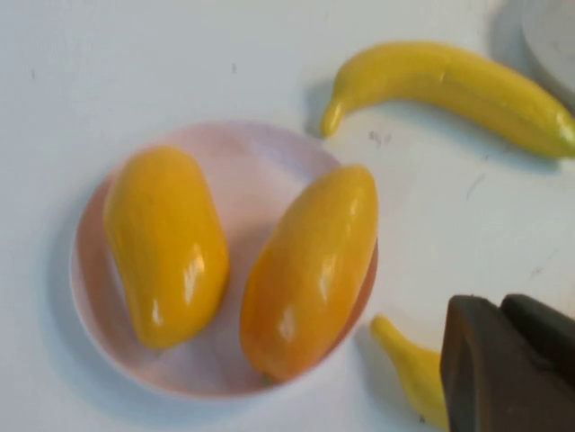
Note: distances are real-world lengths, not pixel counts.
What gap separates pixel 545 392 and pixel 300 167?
0.304 metres

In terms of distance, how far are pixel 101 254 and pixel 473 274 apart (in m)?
0.227

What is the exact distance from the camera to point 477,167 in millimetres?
370

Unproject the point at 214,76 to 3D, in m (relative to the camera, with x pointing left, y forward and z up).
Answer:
(0.053, 0.416, 0.112)

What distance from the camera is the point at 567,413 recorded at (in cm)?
6.7

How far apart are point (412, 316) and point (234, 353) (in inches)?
4.19

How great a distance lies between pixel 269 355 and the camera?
267mm

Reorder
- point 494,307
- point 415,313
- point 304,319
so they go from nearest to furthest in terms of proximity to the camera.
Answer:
1. point 494,307
2. point 304,319
3. point 415,313

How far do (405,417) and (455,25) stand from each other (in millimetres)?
307

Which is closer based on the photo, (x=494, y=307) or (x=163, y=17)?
(x=494, y=307)

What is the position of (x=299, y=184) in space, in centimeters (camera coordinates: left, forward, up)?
(-1.0, 36.3, 2.6)

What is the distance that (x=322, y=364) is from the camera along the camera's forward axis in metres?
0.285

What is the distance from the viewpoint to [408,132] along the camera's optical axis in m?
0.385

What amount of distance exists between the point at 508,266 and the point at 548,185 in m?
0.070

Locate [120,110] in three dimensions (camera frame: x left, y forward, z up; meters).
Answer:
(0.120, 0.402, 0.083)

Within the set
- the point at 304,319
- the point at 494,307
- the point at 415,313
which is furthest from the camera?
the point at 415,313

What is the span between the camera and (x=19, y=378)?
12.14 inches

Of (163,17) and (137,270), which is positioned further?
(163,17)

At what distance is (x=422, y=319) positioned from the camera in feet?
1.046

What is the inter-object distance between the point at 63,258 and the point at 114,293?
0.047 metres

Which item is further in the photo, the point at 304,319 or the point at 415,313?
the point at 415,313

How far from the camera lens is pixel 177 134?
1.210ft

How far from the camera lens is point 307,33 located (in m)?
0.436
